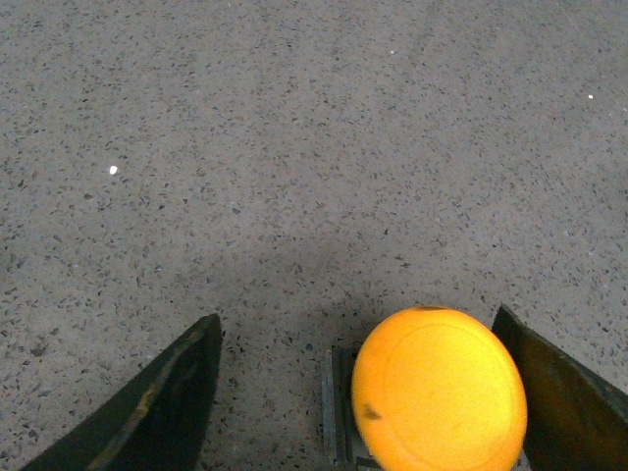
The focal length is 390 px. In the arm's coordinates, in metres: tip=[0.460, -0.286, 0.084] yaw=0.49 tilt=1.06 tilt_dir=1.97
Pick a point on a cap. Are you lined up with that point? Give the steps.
Cap: at (438, 389)
Where the gripper would land, going straight down: (312, 367)
Offset right in the picture ≈ 0.012 m
Offset up in the picture ≈ -0.019 m
Picture right, in the arm's axes = (cos(yaw), sin(yaw)) = (cos(0.49), sin(0.49)) = (0.882, 0.471)
Picture up, in the arm's axes = (-sin(yaw), cos(yaw)) = (-0.471, 0.882)
Move = offset right × picture right + offset up × picture up = 0.012 × (0.882, 0.471) + (-0.019) × (-0.471, 0.882) = (0.020, -0.011) m
Target = tip + move = (0.460, -0.286) + (0.020, -0.011) = (0.480, -0.297) m
Length of the move = √(0.020² + (-0.011)²) = 0.023 m
Lined up (within 0.02 m)? 0.023 ≥ 0.02, so no
